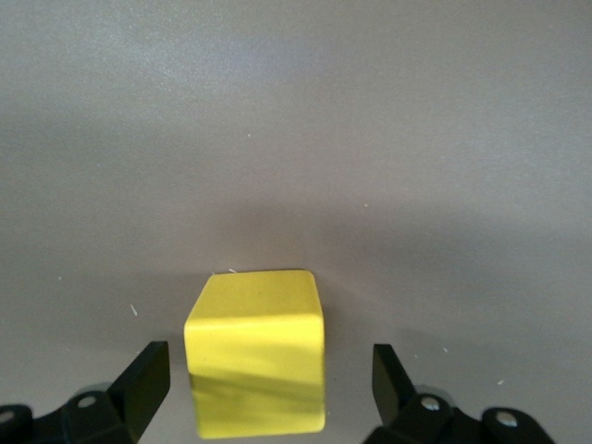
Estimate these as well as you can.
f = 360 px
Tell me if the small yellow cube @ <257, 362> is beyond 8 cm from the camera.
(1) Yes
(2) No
1
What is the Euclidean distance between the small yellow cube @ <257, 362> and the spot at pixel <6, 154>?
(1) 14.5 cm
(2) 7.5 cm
1
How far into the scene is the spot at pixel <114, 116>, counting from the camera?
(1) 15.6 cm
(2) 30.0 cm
1
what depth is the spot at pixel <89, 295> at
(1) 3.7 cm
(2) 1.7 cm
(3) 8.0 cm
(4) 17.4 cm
4
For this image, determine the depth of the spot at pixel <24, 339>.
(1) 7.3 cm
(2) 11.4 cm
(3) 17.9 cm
3
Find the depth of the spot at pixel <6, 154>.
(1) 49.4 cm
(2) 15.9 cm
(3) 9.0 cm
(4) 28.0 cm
2
